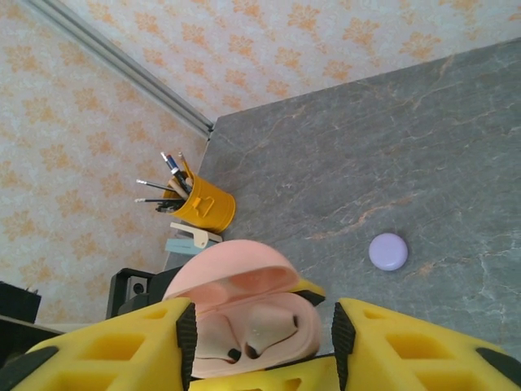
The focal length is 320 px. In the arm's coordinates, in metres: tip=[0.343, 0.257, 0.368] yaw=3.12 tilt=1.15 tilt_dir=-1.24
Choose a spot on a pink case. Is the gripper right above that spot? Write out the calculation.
Pink case: at (236, 293)
Where the gripper would land: (299, 322)
Gap right in the picture ≈ -0.017 m
Gap up in the picture ≈ 0.010 m
Picture right, in the arm's axes = (cos(yaw), sin(yaw)) = (cos(3.12), sin(3.12)) = (-1.000, 0.022)
Picture up, in the arm's axes = (-sin(yaw), cos(yaw)) = (-0.022, -1.000)
Move = gap right × picture right + gap up × picture up = -0.017 × (-1.000, 0.022) + 0.010 × (-0.022, -1.000) = (0.017, -0.010) m
Goal = tip + move = (0.343, 0.257) + (0.017, -0.010) = (0.360, 0.247) m
Distance to move = √(0.017² + (-0.010)²) = 0.01972 m
Lined up (within 0.02 m)? 0.01972 < 0.02, so yes
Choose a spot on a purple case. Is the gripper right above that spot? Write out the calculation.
Purple case: at (388, 251)
Where the gripper would land: (299, 322)
Gap right in the picture ≈ -0.050 m, after correcting for the viewing angle (in raw pixels, the point is right of the landing spot)
Gap up in the picture ≈ 0.140 m
Picture right, in the arm's axes = (cos(yaw), sin(yaw)) = (cos(3.12), sin(3.12)) = (-1.000, 0.022)
Picture up, in the arm's axes = (-sin(yaw), cos(yaw)) = (-0.022, -1.000)
Move = gap right × picture right + gap up × picture up = -0.050 × (-1.000, 0.022) + 0.140 × (-0.022, -1.000) = (0.047, -0.141) m
Goal = tip + move = (0.343, 0.257) + (0.047, -0.141) = (0.390, 0.116) m
Distance to move = √(0.047² + (-0.141)²) = 0.149 m
Lined up (within 0.02 m)? 0.149 ≥ 0.02, so no
